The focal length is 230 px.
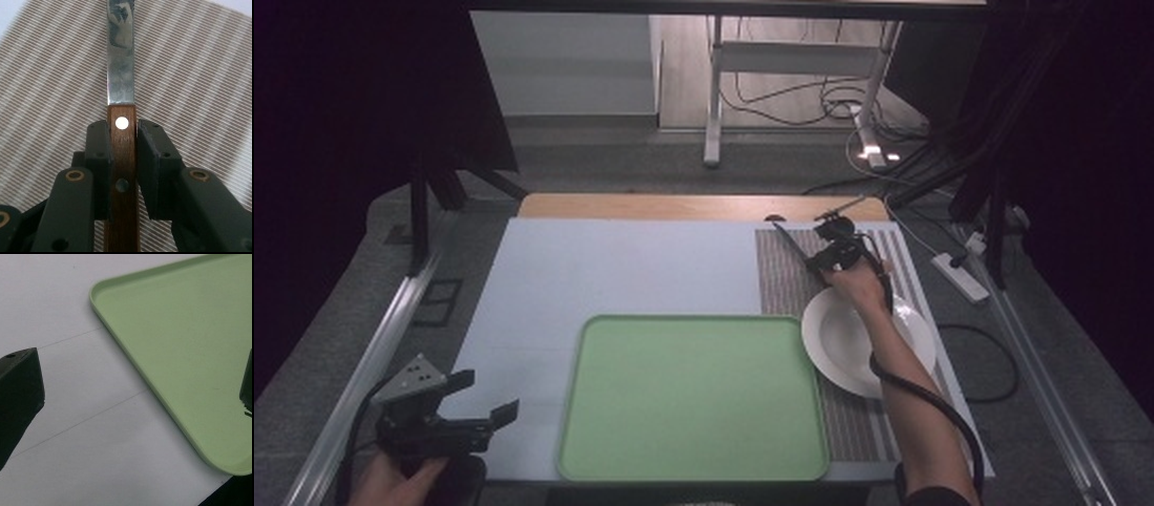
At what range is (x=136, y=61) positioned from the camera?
13.5cm

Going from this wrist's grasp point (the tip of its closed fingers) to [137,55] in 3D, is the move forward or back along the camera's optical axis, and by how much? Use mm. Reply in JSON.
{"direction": "forward", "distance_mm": 23}

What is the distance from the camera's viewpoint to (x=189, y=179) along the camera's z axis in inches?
2.80

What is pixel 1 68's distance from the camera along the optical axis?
5.07 inches

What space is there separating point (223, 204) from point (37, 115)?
10.0 cm

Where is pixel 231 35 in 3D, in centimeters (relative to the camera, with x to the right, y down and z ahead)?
(6.2, -5.4, 14.3)

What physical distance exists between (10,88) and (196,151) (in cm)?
11.0

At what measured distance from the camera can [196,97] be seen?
13.2cm

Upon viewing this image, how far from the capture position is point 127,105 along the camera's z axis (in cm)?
9.9

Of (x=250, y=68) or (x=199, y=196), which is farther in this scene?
(x=250, y=68)

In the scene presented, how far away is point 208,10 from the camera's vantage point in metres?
0.146

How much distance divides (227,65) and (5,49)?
0.433 feet

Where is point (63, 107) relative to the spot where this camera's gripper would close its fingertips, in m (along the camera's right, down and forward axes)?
(-0.032, -0.019, 0.013)

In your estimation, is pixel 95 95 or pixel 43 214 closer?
pixel 43 214

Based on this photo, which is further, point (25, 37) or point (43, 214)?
point (25, 37)

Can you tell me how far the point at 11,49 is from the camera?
5.20 inches

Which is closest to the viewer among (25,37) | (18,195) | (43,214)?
(43,214)

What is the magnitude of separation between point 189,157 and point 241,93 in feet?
0.158

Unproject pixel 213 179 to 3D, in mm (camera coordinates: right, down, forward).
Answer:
(26, 16, 72)

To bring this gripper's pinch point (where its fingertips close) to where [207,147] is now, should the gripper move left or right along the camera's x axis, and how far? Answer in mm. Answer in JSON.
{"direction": "right", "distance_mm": 46}

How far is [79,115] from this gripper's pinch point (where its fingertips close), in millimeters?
29

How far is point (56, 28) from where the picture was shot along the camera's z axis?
0.137 m

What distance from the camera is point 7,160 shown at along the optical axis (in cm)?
11.7

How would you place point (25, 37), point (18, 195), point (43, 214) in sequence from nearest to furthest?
point (43, 214), point (18, 195), point (25, 37)

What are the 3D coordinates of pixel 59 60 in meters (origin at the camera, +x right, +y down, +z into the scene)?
(-0.040, -0.039, 0.132)

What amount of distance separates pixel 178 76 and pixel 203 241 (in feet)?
0.318
